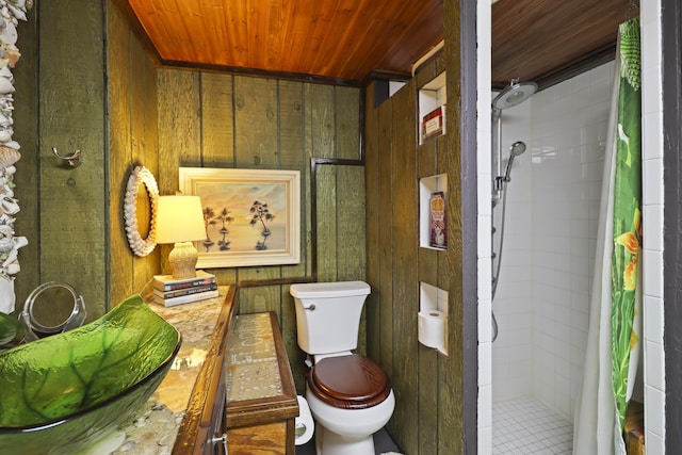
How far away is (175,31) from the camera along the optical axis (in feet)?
5.53

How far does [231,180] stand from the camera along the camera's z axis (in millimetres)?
2080

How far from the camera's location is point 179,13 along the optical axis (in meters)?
1.54

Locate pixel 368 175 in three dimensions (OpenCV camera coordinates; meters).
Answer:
(0.19, -0.37, 2.30)

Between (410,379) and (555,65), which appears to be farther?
(555,65)

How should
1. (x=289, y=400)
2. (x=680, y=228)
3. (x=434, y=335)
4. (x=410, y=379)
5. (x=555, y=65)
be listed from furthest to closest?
1. (x=555, y=65)
2. (x=410, y=379)
3. (x=434, y=335)
4. (x=289, y=400)
5. (x=680, y=228)

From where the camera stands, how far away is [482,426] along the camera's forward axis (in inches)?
48.8

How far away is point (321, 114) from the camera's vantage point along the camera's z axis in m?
2.26

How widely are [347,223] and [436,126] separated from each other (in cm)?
103

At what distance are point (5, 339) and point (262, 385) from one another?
86cm

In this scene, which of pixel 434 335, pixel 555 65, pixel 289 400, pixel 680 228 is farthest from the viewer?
pixel 555 65

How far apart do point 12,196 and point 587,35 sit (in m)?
2.49

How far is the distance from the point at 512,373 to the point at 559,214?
1.17 metres

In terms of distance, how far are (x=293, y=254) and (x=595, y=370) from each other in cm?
165

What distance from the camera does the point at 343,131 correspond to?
7.55 ft

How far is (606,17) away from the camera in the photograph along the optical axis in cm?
150

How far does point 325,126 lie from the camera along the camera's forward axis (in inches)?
89.3

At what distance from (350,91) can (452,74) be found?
1.16 metres

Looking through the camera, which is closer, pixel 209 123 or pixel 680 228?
pixel 680 228

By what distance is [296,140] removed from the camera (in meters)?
2.22

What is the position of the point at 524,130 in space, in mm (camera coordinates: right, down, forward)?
(1315, -693, 2348)

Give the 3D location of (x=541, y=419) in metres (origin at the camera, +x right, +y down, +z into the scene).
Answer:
(1.31, 1.25, 2.15)

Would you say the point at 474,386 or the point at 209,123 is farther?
the point at 209,123
